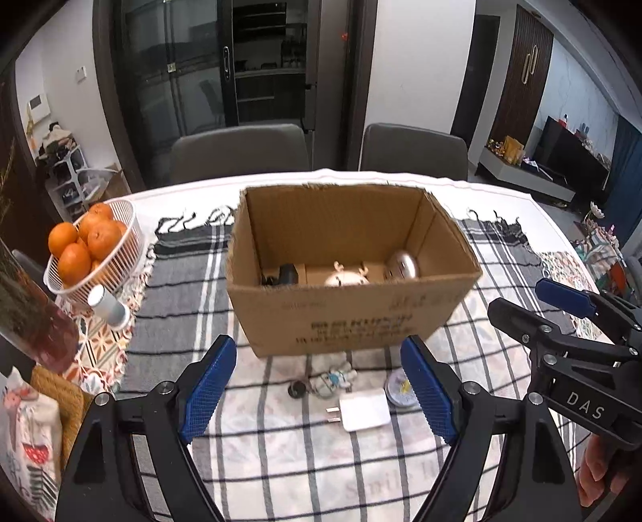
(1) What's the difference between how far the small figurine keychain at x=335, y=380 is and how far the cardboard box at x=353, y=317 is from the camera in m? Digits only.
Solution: 0.037
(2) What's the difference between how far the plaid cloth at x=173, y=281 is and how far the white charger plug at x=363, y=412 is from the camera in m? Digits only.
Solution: 0.122
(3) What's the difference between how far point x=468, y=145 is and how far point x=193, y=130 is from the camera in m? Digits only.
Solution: 1.131
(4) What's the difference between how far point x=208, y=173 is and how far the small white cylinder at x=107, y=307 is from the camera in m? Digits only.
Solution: 0.295
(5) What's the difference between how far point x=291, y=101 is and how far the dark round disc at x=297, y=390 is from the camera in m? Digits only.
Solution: 2.322
